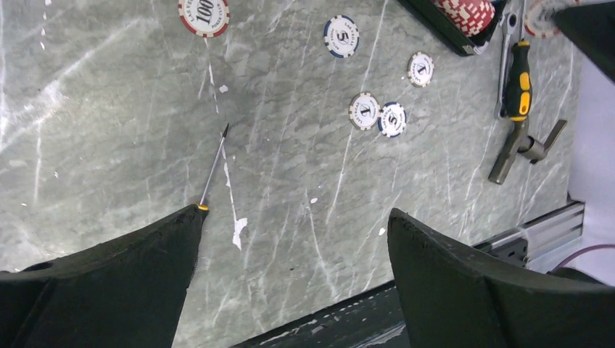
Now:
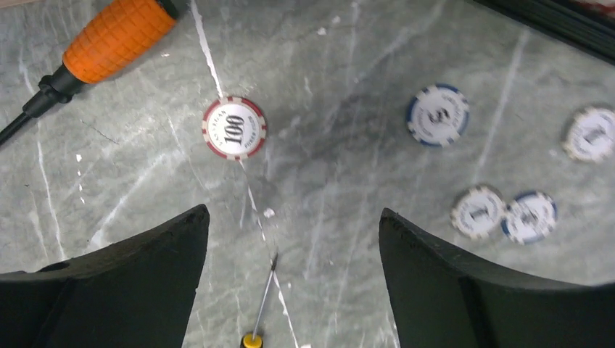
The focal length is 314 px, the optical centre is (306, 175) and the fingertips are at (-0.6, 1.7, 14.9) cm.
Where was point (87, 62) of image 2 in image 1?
out of view
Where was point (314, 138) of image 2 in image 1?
[262, 34]
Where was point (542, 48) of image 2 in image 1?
[395, 9]
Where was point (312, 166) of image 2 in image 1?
[259, 56]
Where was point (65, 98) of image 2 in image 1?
out of view
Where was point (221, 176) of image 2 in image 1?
[187, 49]
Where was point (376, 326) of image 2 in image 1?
[298, 201]
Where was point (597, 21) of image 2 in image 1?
out of view
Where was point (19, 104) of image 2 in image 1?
out of view
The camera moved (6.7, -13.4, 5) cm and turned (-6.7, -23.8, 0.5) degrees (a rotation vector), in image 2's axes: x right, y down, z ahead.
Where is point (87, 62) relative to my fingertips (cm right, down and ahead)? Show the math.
In image 1: out of view, so can't triangulate
Depth by eye ≈ 16.4 cm
Right of the camera ≈ -11.6 cm
Down from the camera ≈ -6.0 cm
From the fingertips = (right, down, depth) - fingertips = (-11.6, -6.0, 16.4) - (-0.6, 1.7, 14.9) = (-11.0, -7.7, 1.5) cm
Between the fingers? no
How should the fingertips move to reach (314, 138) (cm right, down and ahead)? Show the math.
In image 1: (262, 34)
Lens distortion: small
With the camera's turn undone = (262, 34) rotated by (6.7, 23.8, -0.5) degrees = (395, -18)
Parallax in y = -18 - 138 = -156 px
Pixels from centre = -18 - 175 = -193 px
Depth = (focal length * move down - pixels from centre * move ahead) / parallax = (314 * (-13.4) - (-193) * 5) / (-156) = (-4207.6 - (-965)) / (-156) = -3242.6 / (-156) = 20.8 cm
Right of the camera = (x - centre x) * depth / focal length = (314 - 306) * 20.8 / 314 = 0.5 cm
Down from the camera = (y - centre y) * depth / focal length = (138 - 175) * 20.8 / 314 = -2.5 cm
From the fingertips = (right, down, depth) - fingertips = (0.5, -2.5, 20.8) - (-0.6, 1.7, 14.9) = (1.1, -4.2, 5.9) cm
Between the fingers? no
